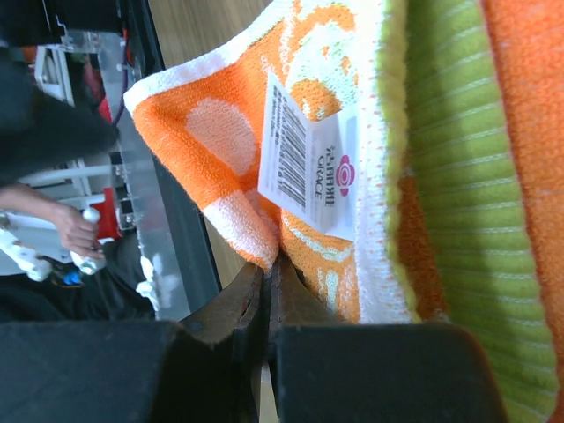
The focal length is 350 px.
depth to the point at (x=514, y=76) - 63 millimeters
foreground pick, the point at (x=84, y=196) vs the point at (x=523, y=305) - the point at (x=523, y=305)
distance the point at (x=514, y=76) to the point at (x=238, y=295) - 79 millimeters
